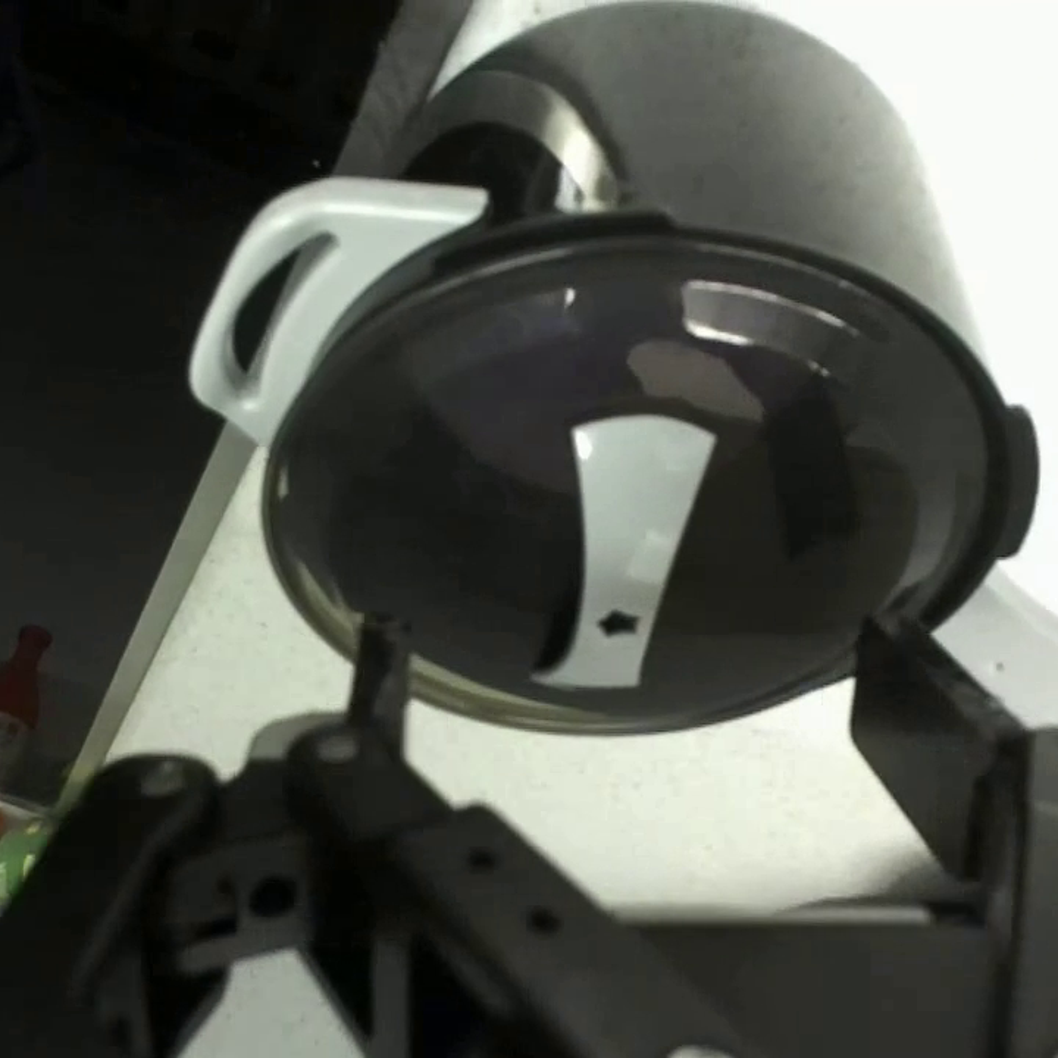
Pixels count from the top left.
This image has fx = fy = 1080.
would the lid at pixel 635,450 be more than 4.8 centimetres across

Yes

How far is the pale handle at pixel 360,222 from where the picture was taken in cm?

14.4 centimetres

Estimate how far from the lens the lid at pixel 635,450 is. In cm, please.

14.3 centimetres

